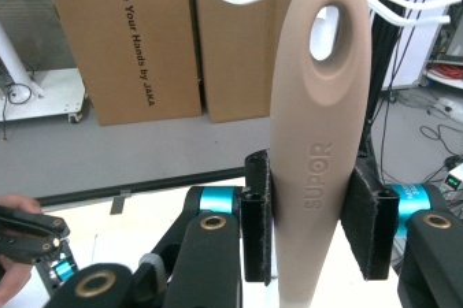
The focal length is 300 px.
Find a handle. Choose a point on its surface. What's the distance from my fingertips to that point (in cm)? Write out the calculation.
Where the fingertips would meet: pixel (298, 179), depth ≈ 11.2 cm
Handle: pixel (321, 86), depth ≈ 7.5 cm
Ahead = object depth - fingertip depth = 7.5 - 11.2 = -3.7 cm
Right of the fingertips ≈ 0.3 cm
Down from the fingertips ≈ -2.6 cm
Straight-line distance = sqrt(ahead^2 + right^2 + down^2) = sqrt((-3.7)^2 + 0.3^2 + (-2.6)^2) = 4.5 cm
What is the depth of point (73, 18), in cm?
139.4
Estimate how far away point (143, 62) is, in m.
1.63
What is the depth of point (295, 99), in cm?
7.7
